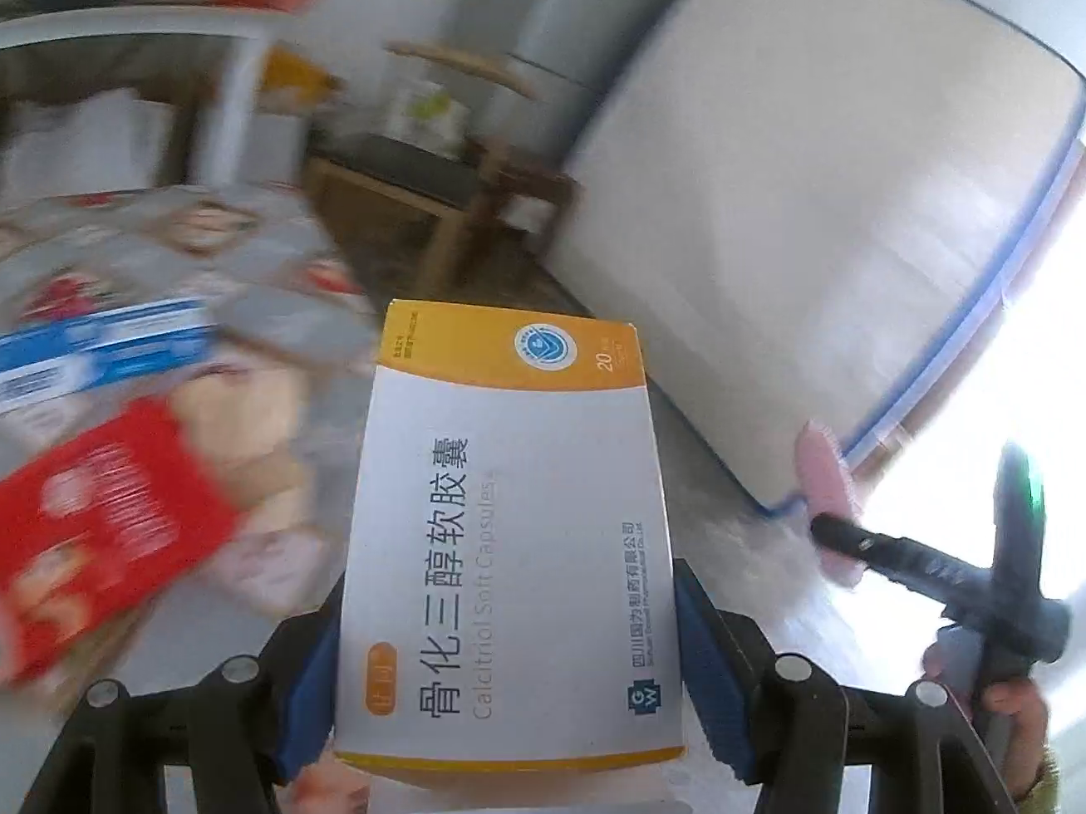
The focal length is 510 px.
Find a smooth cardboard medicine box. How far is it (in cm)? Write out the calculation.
Position in the image: (511, 544)
Opposite edges: (350, 540), (667, 529)
Size in the image = √((667 − 350)² + (540 − 529)²) = 317 px
Real size ≈ 6.8 cm
Distance = focal length × real size / size in the image = 510 × 6.8 / 317 = 10.9 cm
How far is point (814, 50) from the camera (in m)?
1.033
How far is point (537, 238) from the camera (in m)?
1.608
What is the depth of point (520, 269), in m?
1.859
